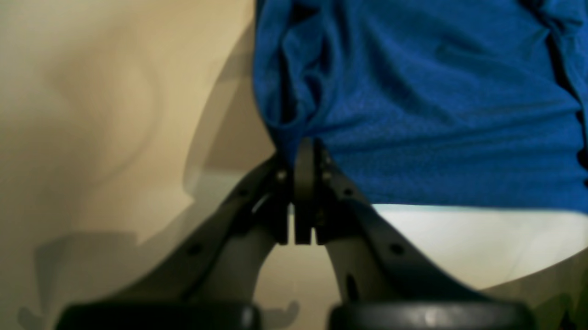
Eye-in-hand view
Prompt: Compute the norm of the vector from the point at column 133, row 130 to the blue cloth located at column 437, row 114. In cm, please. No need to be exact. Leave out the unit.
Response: 18

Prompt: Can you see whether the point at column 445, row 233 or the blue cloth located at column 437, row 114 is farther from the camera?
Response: point at column 445, row 233

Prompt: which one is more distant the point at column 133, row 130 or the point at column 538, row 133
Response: point at column 538, row 133

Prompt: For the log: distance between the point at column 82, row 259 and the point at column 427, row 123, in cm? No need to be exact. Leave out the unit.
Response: 22

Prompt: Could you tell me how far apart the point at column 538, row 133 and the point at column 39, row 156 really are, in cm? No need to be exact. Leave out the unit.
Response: 32

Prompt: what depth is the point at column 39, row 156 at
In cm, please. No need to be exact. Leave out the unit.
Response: 13

